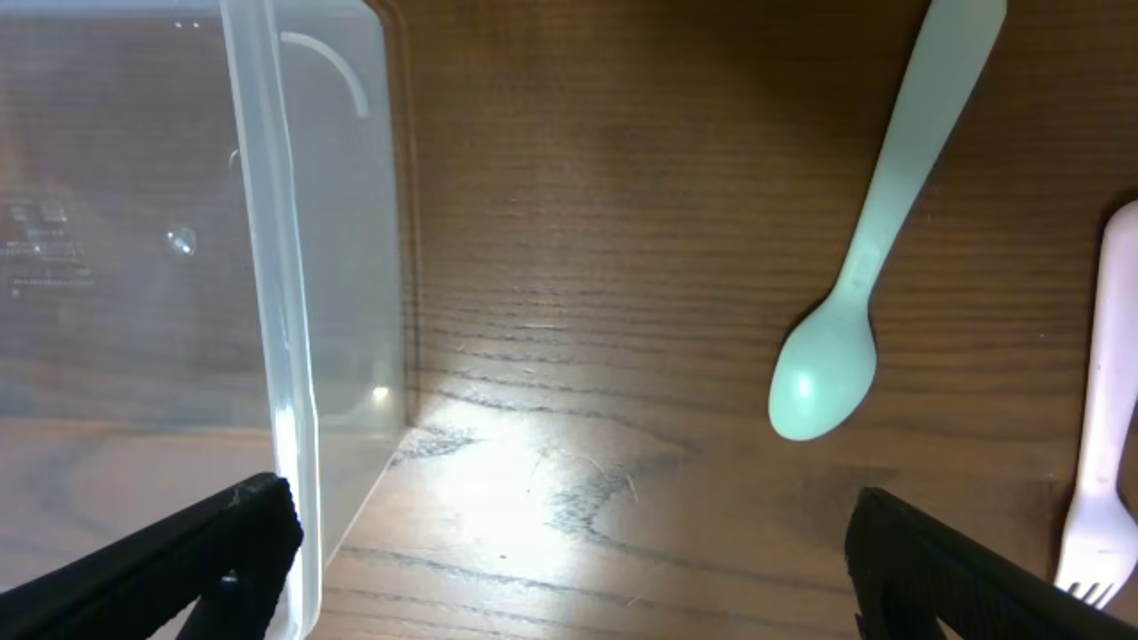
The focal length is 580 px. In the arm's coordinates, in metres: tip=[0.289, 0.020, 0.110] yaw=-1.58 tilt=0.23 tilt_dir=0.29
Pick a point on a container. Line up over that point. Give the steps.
Container: at (203, 358)
Spot straight below the gripper: (588, 342)
Offset right in the image ≈ -0.155 m
Offset up in the image ≈ -0.011 m
Image right, in the arm's axes = (cos(yaw), sin(yaw)) = (cos(-1.58), sin(-1.58)) = (-0.009, -1.000)
Image up, in the arm's axes = (-sin(yaw), cos(yaw)) = (1.000, -0.009)
Move = offset right × image right + offset up × image up = -0.155 × (-0.009, -1.000) + (-0.011) × (1.000, -0.009) = (-0.010, 0.155) m
New position = tip + move = (0.289, 0.020) + (-0.010, 0.155) = (0.279, 0.175) m
Length of the move = √((-0.010)² + 0.155²) = 0.155 m
Lined up to begin with (within 0.02 m)? 0.155 ≥ 0.02, so no
